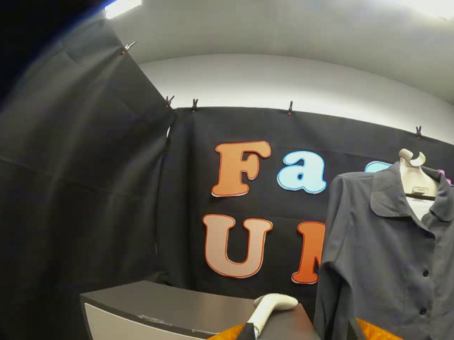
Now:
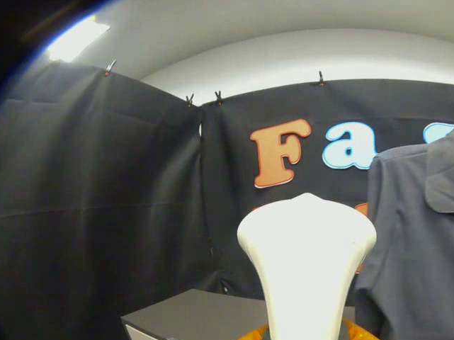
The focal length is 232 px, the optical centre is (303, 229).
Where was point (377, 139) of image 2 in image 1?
[325, 169]
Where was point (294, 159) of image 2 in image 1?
[251, 176]
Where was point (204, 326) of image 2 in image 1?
[168, 307]
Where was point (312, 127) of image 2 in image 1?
[273, 150]
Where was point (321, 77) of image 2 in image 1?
[290, 106]
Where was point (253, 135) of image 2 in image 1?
[218, 147]
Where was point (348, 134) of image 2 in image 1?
[302, 161]
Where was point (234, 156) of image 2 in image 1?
[195, 163]
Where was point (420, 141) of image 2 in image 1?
[365, 172]
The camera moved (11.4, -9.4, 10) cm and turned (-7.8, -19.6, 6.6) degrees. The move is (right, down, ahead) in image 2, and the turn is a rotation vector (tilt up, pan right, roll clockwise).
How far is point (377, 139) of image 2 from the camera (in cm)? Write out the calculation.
In image 1: (325, 169)
Lens distortion: too large to triangulate
Depth by eye ≈ 93.6 cm
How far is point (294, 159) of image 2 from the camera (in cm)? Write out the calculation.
In image 1: (251, 176)
Lens distortion: too large to triangulate
Depth by eye ≈ 101.4 cm
